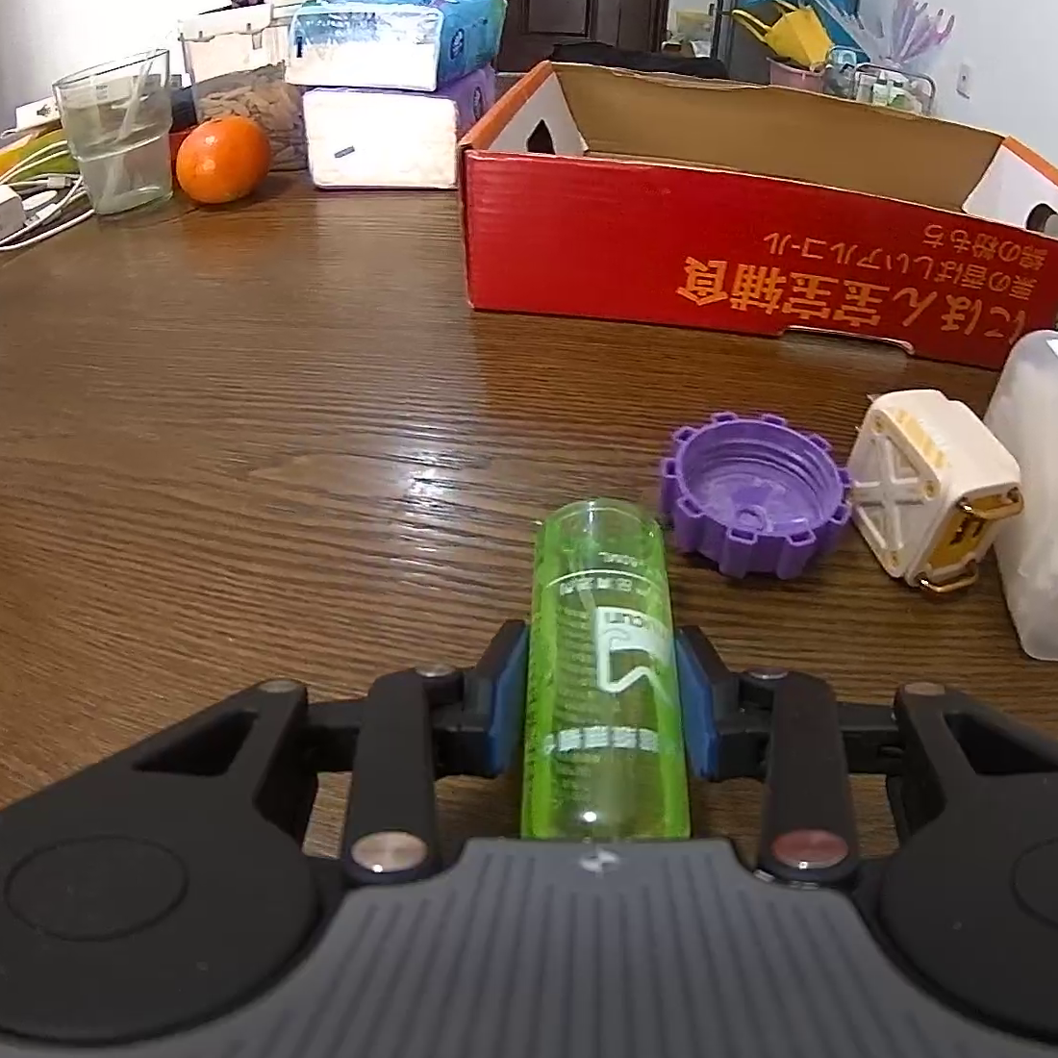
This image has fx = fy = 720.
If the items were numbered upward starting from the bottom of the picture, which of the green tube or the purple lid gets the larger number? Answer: the purple lid
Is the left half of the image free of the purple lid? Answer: yes
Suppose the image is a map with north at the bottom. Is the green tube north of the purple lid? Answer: yes
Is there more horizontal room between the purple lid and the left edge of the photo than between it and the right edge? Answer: yes
